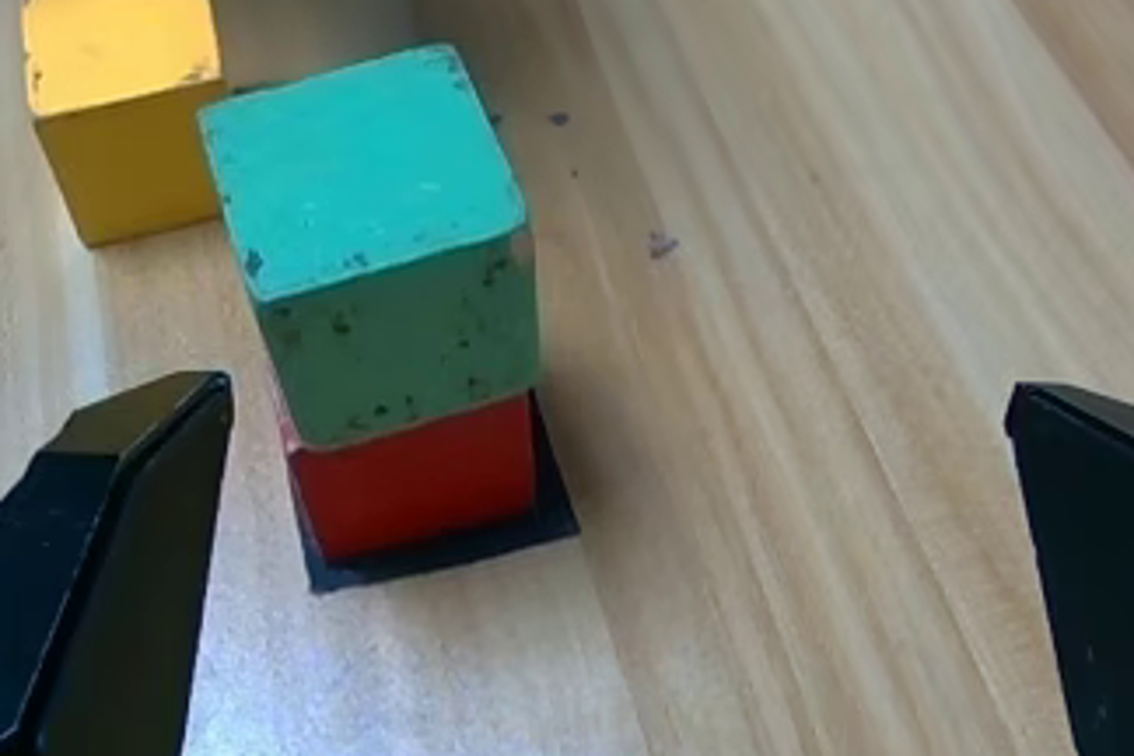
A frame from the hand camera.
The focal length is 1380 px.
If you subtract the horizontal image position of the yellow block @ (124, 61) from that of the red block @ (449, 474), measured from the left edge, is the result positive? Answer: yes
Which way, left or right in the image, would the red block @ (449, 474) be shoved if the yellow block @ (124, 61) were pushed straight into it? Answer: right
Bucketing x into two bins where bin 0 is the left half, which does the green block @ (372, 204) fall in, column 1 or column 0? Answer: column 0
